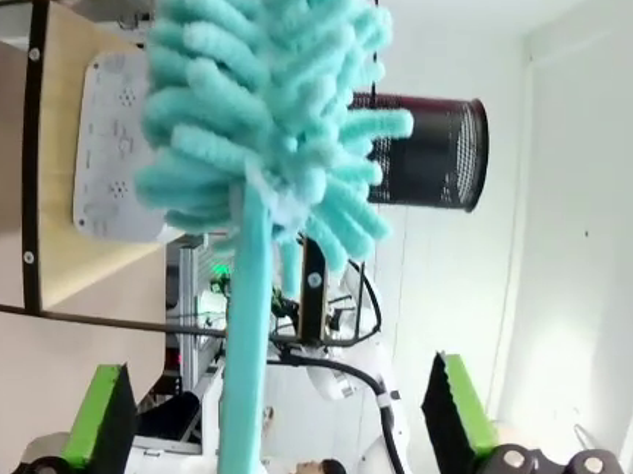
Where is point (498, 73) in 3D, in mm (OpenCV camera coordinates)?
(1360, -1195, 3633)

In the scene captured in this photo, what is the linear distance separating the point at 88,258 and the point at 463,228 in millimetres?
3572

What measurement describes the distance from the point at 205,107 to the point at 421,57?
12.551 feet

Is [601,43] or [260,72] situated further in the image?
[601,43]

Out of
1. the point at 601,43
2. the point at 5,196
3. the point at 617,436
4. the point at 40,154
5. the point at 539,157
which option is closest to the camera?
the point at 40,154

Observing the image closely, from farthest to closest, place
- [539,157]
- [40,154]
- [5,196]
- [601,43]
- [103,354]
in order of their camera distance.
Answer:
1. [539,157]
2. [601,43]
3. [103,354]
4. [5,196]
5. [40,154]

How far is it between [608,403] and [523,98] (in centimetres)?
224.1

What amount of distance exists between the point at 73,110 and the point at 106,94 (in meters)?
0.03

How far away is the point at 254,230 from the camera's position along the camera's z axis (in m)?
0.12

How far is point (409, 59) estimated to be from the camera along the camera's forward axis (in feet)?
11.95

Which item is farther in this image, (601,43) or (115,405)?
(601,43)

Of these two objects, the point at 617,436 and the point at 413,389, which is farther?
the point at 413,389

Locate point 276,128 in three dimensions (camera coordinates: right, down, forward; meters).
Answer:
(-0.009, -0.026, 0.125)

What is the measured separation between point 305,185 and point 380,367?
1098 mm

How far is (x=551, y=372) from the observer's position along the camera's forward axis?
3.07 meters

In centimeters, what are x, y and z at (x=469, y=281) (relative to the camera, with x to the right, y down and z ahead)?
(112.0, 32.2, 374.2)

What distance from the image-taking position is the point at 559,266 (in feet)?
10.16

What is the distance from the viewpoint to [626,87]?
7.793ft

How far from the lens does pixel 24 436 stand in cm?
54.1

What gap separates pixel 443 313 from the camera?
3777 mm

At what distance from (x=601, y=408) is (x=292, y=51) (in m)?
2.94

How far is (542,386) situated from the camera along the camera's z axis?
3143mm

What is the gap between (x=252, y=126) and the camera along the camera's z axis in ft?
0.41
